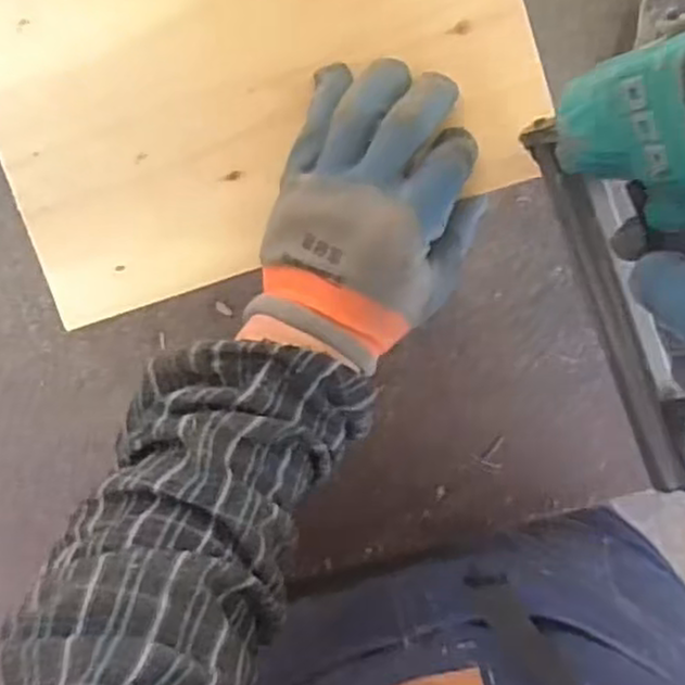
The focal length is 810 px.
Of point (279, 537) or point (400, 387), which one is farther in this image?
point (400, 387)

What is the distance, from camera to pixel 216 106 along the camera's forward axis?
0.440 meters

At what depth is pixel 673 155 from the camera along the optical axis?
30.6cm

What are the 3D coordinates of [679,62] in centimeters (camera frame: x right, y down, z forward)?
(12.0, -10.0, 28.6)

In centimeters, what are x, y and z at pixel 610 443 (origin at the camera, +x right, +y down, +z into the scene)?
(17.2, 6.4, 52.9)

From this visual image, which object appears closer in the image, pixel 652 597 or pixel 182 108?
pixel 182 108

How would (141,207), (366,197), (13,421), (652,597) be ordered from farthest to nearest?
(652,597) > (13,421) > (141,207) > (366,197)

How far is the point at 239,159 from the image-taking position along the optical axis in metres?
0.448

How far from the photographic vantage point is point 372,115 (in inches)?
16.08

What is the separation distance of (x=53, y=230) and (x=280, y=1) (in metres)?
0.179

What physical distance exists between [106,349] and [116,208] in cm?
9.4

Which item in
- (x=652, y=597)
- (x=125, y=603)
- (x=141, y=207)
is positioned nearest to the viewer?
(x=125, y=603)

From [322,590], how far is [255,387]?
0.740ft

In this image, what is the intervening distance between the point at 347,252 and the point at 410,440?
6.23 inches

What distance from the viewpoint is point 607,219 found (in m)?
0.407

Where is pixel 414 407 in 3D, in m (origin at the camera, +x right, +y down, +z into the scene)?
(0.045, 0.040, 0.511)

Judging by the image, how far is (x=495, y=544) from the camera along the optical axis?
584mm

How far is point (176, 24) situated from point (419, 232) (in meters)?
0.179

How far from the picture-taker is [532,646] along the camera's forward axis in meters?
0.399

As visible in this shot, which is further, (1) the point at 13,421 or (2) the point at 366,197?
(1) the point at 13,421

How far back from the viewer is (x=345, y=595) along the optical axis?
0.551 meters

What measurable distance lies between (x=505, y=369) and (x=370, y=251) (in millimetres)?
150

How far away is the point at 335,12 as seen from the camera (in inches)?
16.97
